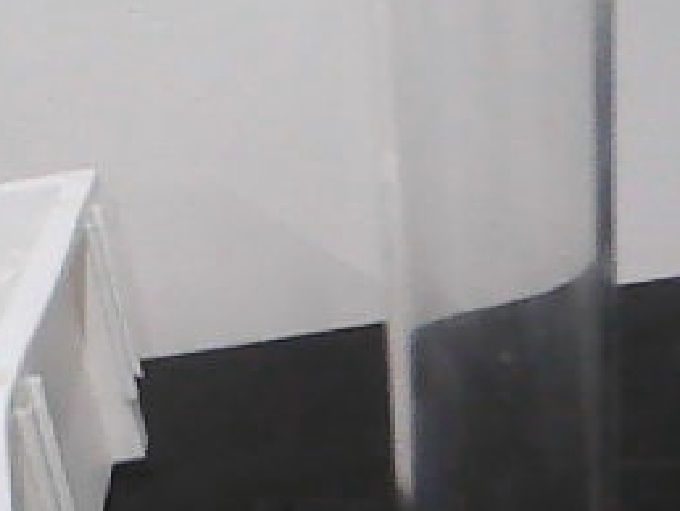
- How much larger is the depth of the spot at (259, 98) than that of the spot at (449, 59)? Reply in plain English.
- 47cm more distance.
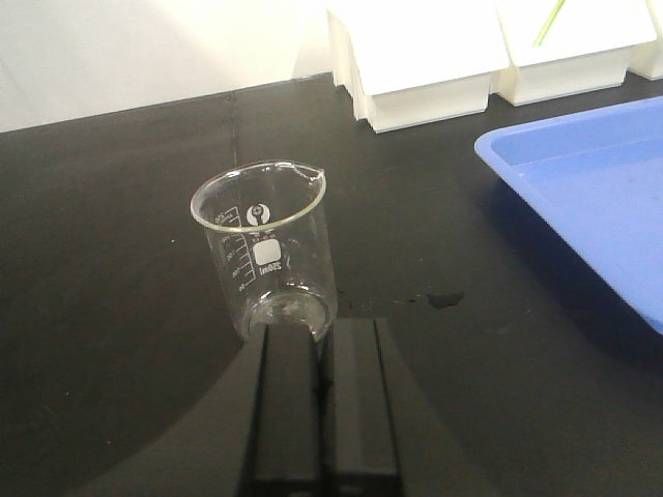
- How much larger is the depth of the spot at (384, 139) than that of the spot at (614, 330)? Reply in plain English.
- 26cm more distance.
